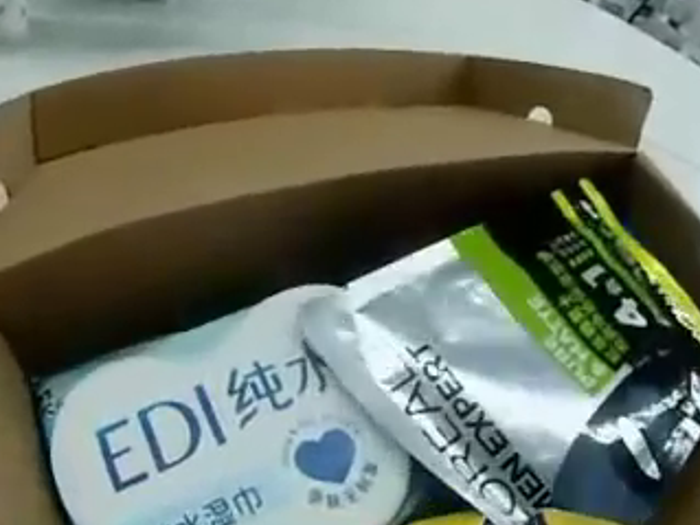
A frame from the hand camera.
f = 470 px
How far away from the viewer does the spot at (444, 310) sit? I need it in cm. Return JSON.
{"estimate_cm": 14}
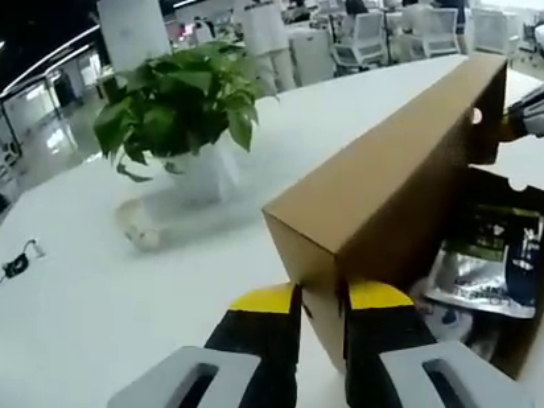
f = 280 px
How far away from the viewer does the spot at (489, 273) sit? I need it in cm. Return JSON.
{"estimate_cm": 21}
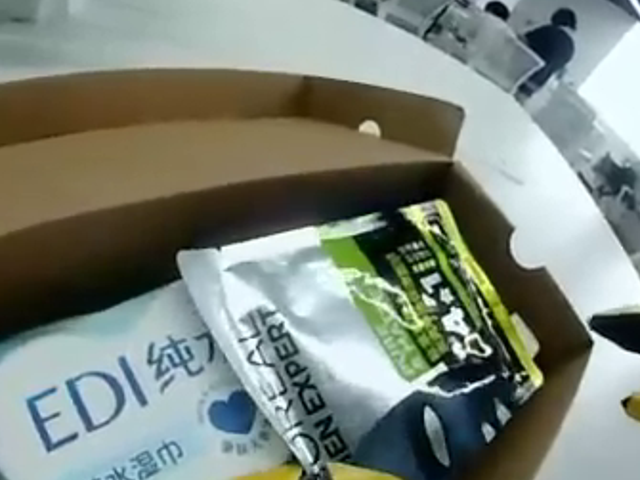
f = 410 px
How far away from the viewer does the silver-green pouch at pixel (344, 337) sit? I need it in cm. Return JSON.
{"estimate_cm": 14}
